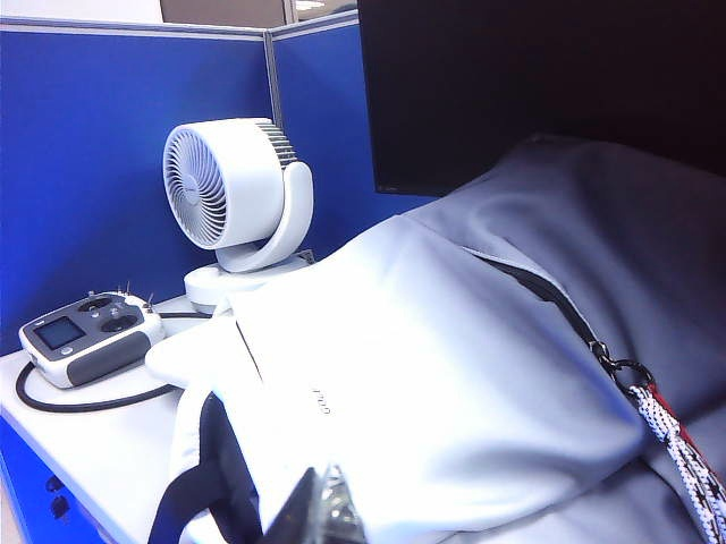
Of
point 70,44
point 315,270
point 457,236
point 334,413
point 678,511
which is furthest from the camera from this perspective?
point 70,44

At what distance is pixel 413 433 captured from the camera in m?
0.296

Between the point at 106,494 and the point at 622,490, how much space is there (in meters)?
0.416

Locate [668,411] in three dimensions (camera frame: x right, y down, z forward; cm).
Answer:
(15.1, 7.1, 26.1)

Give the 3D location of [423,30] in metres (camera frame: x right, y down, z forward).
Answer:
(0.062, -0.277, 0.596)

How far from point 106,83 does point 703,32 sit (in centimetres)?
77.2

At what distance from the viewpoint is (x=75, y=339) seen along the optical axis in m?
0.665

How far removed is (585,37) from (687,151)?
0.461ft

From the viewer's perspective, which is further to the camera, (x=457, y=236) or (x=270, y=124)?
(x=270, y=124)

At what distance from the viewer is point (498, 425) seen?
0.286m

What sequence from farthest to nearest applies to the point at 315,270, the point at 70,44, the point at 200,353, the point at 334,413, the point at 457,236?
the point at 70,44, the point at 200,353, the point at 315,270, the point at 457,236, the point at 334,413

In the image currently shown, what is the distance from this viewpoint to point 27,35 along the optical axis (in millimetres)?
702

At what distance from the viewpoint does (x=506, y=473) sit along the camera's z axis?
27.6cm

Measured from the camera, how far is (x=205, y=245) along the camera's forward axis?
823 millimetres

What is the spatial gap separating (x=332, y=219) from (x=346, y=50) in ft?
1.024

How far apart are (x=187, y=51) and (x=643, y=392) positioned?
2.862ft

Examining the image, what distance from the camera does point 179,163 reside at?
2.647 feet

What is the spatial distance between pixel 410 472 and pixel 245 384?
0.418 feet

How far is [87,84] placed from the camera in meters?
0.768

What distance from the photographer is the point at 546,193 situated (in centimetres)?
37.8

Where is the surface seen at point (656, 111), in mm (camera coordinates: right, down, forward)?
(259, -144, 469)

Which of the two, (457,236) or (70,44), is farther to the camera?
(70,44)

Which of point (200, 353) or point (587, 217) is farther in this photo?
point (200, 353)
